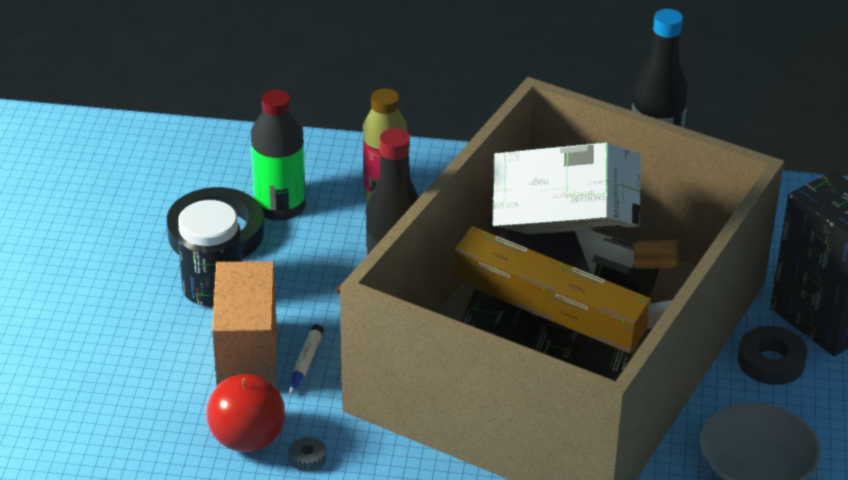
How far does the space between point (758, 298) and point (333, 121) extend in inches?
55.18

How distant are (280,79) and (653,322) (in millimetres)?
1569

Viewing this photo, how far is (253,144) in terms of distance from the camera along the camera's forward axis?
2.270m

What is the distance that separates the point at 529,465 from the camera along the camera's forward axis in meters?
1.991

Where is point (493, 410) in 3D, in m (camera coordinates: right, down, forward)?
(0.067, 0.164, 1.971)

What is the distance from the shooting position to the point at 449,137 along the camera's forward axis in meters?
3.472

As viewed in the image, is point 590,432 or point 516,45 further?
point 516,45

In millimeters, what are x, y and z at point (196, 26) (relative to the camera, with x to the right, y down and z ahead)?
(-412, -387, 3718)

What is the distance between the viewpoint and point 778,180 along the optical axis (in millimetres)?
2143

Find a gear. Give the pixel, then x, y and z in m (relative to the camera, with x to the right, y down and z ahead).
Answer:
(312, 451), at (-0.111, 0.210, 2.038)

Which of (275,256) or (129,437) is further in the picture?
(275,256)

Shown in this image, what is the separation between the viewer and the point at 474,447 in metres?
2.017

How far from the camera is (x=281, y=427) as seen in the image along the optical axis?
2.027 m

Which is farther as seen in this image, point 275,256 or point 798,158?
point 798,158

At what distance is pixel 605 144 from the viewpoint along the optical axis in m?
2.023

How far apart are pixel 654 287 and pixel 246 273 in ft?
1.480

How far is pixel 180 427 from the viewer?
2.069 meters

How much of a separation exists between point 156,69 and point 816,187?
1750 mm

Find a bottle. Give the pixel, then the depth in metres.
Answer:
[278,159], 2.264 metres
